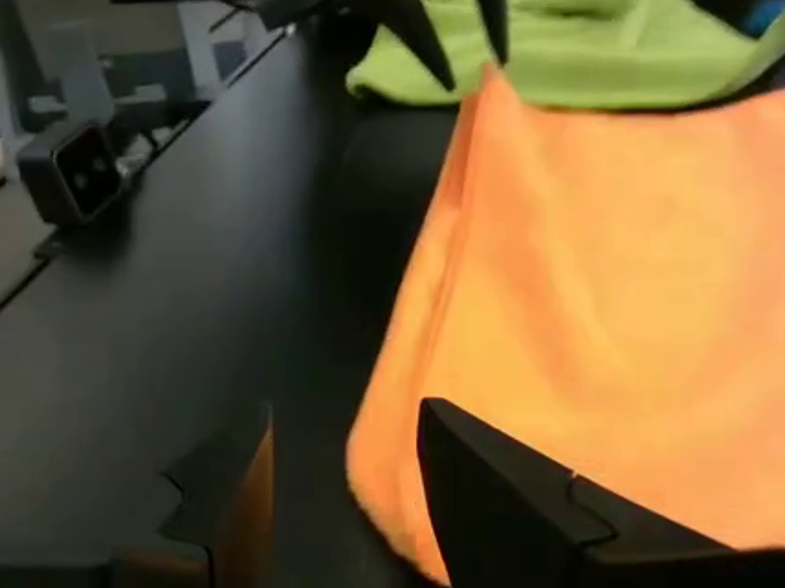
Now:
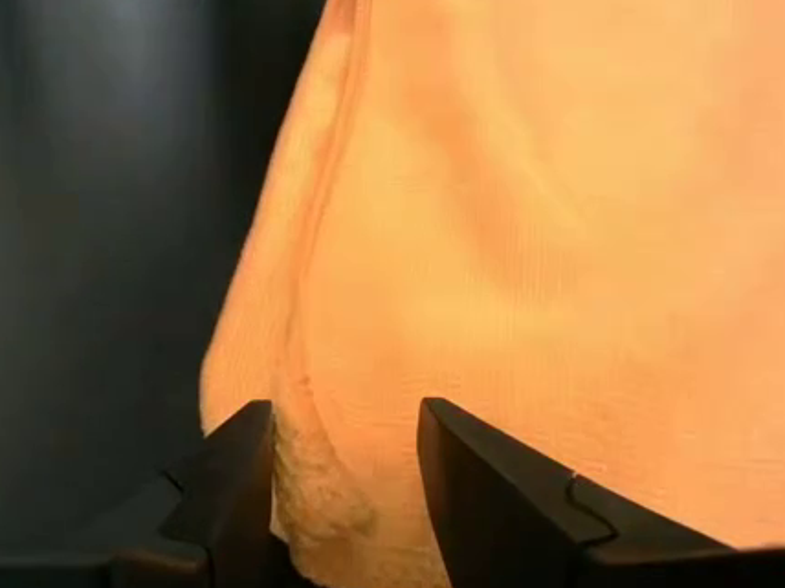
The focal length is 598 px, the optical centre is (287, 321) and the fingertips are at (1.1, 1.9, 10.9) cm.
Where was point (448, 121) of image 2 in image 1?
[529, 280]
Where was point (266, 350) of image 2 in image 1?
[392, 434]
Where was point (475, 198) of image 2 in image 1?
[548, 337]
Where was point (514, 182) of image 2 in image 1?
[583, 329]
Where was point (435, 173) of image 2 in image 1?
[518, 316]
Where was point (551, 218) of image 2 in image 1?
[611, 357]
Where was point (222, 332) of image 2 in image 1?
[362, 424]
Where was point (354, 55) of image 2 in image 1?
[461, 226]
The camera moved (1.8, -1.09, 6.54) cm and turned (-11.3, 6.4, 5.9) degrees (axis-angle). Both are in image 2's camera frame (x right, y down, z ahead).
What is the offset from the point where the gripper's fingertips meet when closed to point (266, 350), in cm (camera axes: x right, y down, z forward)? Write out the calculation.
In image 1: (392, 434)
Lens distortion: small
With the camera's turn undone = (392, 434) rotated by (11.3, -6.4, -5.9) degrees = (328, 306)
Parallax in x = 328 - 266 = 62 px
Pixels from centre = 328 - 287 = 41 px
Depth = (focal length × move right - pixels from centre × move ahead) / parallax = (598 × 1.8 - 41 × 6.54) / 62 = (1076.4 - 268.14) / 62 = 808.26 / 62 = 13.0 cm
Right of the camera = (x - centre x) × depth / focal length = (266 - 287) × 13.0 / 598 = -0.5 cm
Down from the camera = (y - centre y) × depth / focal length = (350 - 321) × 13.0 / 598 = 0.6 cm
From the fingertips = (right, down, depth) - fingertips = (-0.5, 0.6, 13.0) - (1.1, 1.9, 10.9) = (-1.6, -1.3, 2.1) cm
Between the fingers? no
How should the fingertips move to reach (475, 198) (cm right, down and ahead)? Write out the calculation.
In image 1: (548, 337)
Lens distortion: small
With the camera's turn undone = (548, 337) rotated by (11.3, -6.4, -5.9) degrees = (470, 197)
Parallax in x = 470 - 475 = -5 px, too small to triangulate
Depth by eye ≈ 16.2 cm
Right of the camera = (x - centre x) × depth / focal length = (475 - 287) × 16.2 / 598 = 5.1 cm
Down from the camera = (y - centre y) × depth / focal length = (198 - 321) × 16.2 / 598 = -3.3 cm
From the fingertips = (right, down, depth) - fingertips = (5.1, -3.3, 16.2) - (1.1, 1.9, 10.9) = (4.0, -5.2, 5.3) cm
Between the fingers? no
